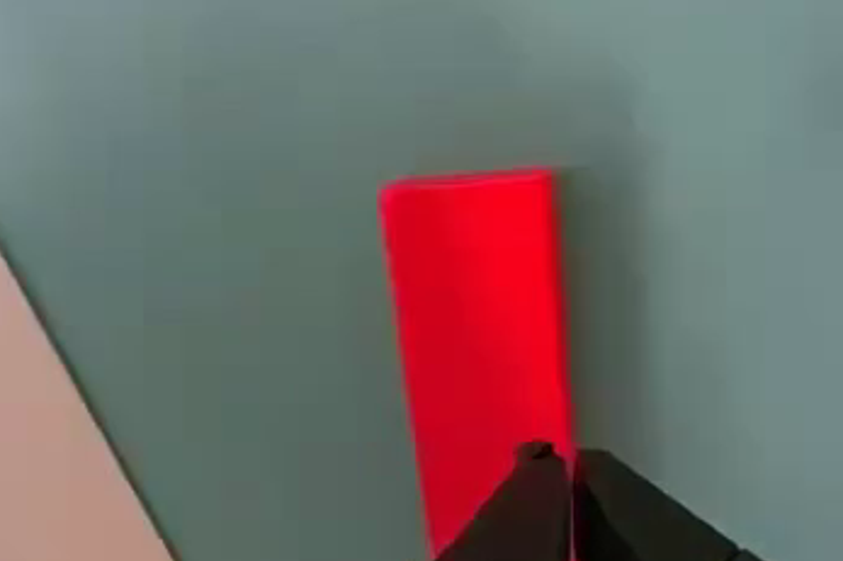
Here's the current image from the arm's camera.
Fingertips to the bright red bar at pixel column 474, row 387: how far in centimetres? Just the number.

2.5

